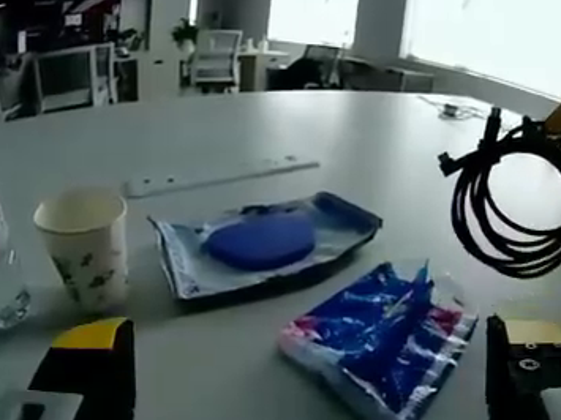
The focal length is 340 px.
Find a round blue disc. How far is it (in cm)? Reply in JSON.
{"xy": [275, 240], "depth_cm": 31.2}
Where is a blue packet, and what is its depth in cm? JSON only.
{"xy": [384, 343], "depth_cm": 19.9}
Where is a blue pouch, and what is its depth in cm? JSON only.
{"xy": [335, 226], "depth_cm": 34.7}
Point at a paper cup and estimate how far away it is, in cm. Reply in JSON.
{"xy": [79, 250], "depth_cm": 18.0}
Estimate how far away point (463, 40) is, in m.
2.151
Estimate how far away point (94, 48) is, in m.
1.675
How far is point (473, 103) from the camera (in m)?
1.492
